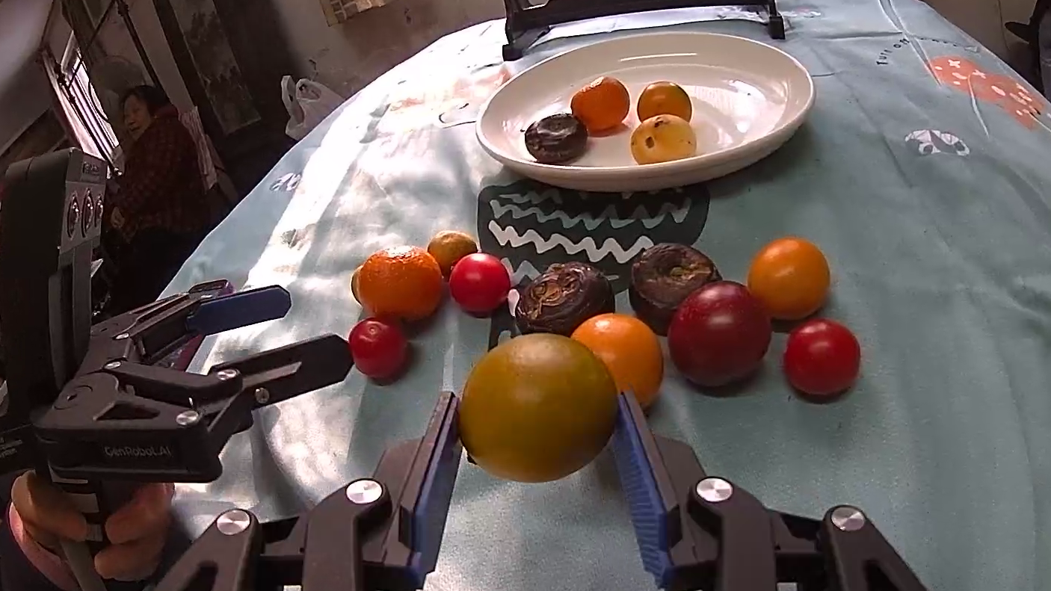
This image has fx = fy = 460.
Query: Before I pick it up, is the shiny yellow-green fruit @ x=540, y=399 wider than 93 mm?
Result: no
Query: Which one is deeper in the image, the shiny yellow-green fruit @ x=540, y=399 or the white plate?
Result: the white plate
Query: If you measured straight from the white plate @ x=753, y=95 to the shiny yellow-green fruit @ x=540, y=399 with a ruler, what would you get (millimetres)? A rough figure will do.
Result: 325 mm
